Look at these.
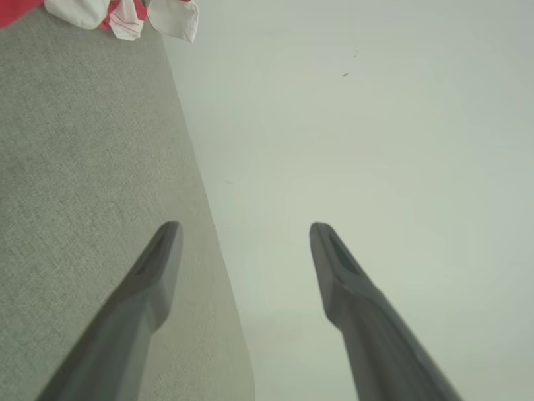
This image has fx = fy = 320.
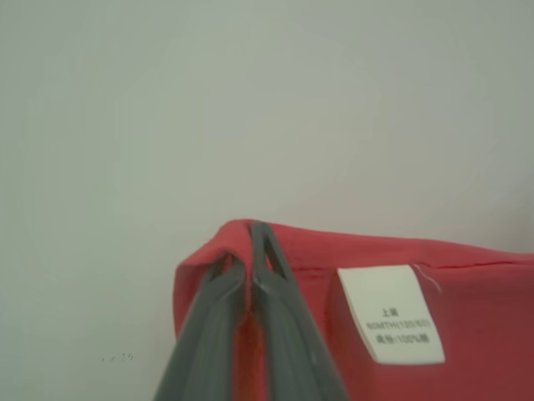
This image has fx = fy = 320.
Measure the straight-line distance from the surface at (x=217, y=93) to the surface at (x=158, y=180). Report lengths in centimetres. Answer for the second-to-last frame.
36.5 cm.
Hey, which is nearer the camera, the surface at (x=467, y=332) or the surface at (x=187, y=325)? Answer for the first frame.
The surface at (x=187, y=325).
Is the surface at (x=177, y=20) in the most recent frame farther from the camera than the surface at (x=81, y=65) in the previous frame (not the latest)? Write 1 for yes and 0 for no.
1
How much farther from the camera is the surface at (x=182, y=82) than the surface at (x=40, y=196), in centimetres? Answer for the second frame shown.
8.0 cm.
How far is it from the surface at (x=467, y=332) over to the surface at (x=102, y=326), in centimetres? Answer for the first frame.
110.4 cm.
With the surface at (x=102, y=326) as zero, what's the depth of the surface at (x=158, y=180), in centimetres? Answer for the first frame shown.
22.1 cm.
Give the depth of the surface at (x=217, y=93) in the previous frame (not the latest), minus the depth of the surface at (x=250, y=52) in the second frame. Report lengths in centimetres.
30.4 cm.
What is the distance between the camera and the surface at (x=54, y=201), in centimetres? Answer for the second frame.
19.9 cm.
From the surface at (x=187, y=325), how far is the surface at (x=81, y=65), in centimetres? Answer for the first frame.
24.5 cm.
